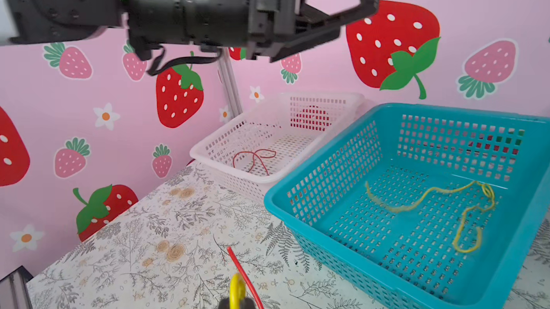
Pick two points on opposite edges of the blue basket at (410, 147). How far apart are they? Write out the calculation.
Actual size ~ 28.4 cm
Opposite edges: (347, 129), (528, 250)
Size in the image = sqrt((528 - 347)**2 + (250 - 129)**2) = 218 px
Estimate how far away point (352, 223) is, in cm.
43.7
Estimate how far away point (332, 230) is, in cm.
44.0
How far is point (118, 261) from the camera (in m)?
0.524
